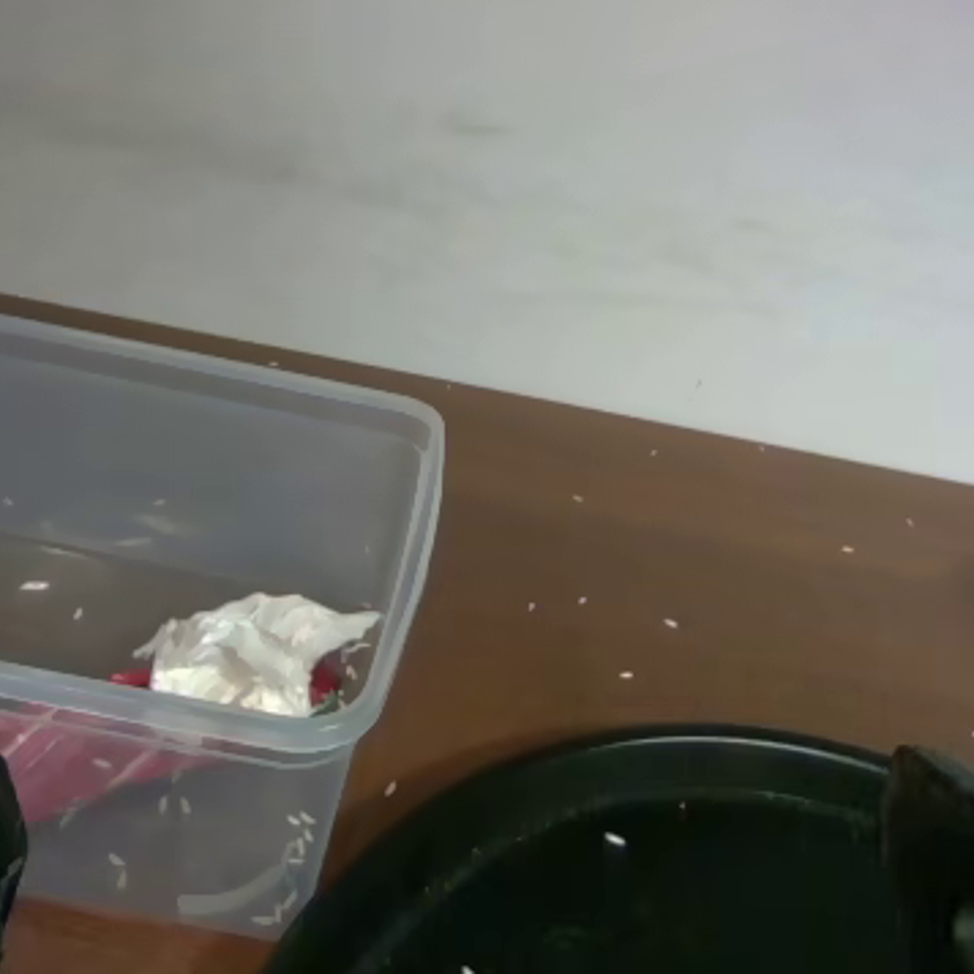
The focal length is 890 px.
1. am i left of the white tissue at (233, 656)
True or false?
false
2. Going 30 centimetres along the direction the fingers point: short of the white tissue at (233, 656) still? True or false?
false
